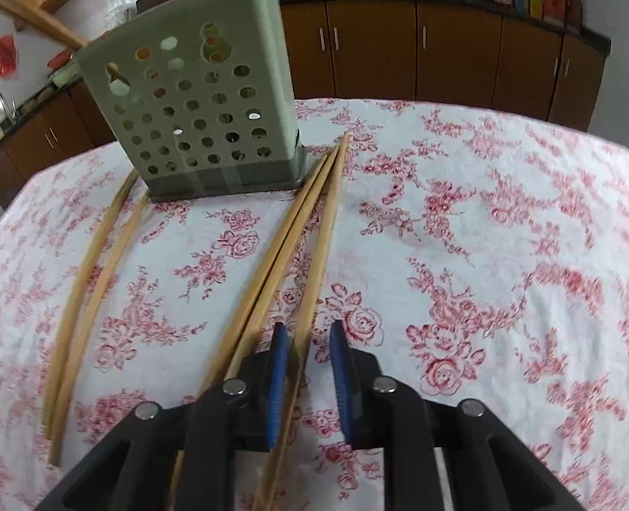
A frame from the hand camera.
Operator: So how far is the pale green perforated utensil holder at (x=206, y=108) from the surface at (x=516, y=428) in inches?
Robot: About 9.1 inches.
Operator: Depth to the pale green perforated utensil holder at (x=206, y=108), please. Report lengths in inches.
Robot: About 5.8 inches.
Operator: Is the surface at (x=308, y=418) located more distant from the camera compared to the surface at (x=307, y=207)? (yes/no)
Robot: No.
Operator: Is the surface at (x=485, y=145) farther from the camera than the surface at (x=516, y=428), or is it the other way around?
Robot: The surface at (x=485, y=145).
Operator: How far away from the viewer does the surface at (x=339, y=206) sit in inches?
Robot: About 7.1 inches.
Operator: Compared with the surface at (x=416, y=327), is the surface at (x=269, y=247) farther from the camera? (yes/no)
Robot: Yes.
